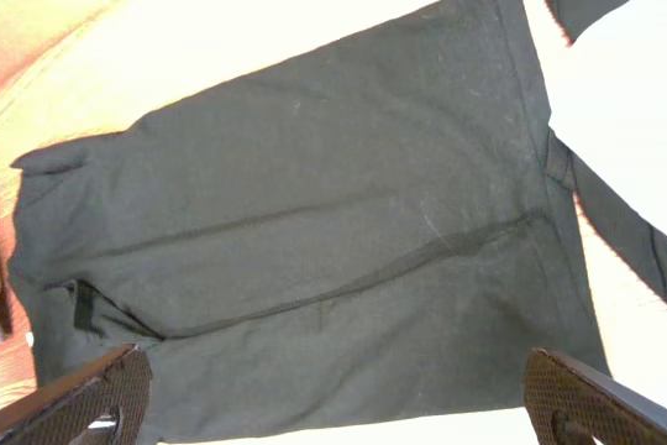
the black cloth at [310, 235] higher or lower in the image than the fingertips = higher
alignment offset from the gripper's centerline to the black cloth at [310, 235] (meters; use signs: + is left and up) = 0.026, -0.100
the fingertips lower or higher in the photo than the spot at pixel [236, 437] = higher
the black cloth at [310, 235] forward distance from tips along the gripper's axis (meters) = 0.269
